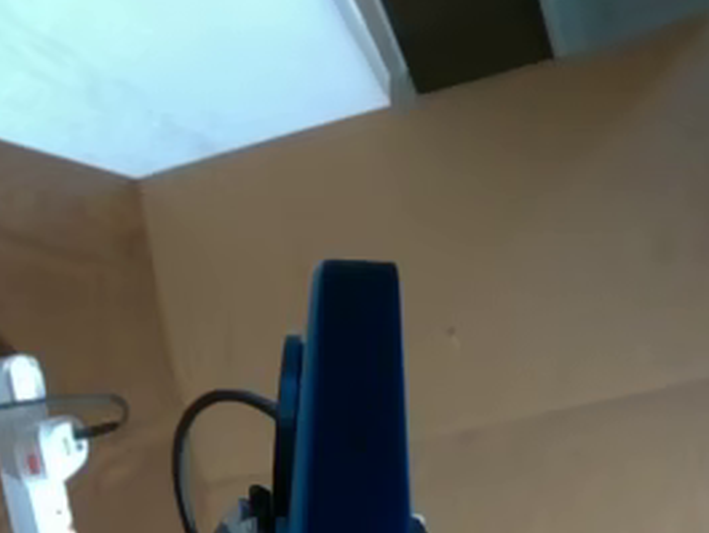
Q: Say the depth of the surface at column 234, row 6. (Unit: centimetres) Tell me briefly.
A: It's 62.6 cm away.
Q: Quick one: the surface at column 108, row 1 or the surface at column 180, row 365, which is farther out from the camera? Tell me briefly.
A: The surface at column 180, row 365 is deeper.
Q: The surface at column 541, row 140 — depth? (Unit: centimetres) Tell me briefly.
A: Somewhere near 102.7 cm.
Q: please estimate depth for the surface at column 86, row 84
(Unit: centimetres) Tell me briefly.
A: Somewhere near 72.1 cm.
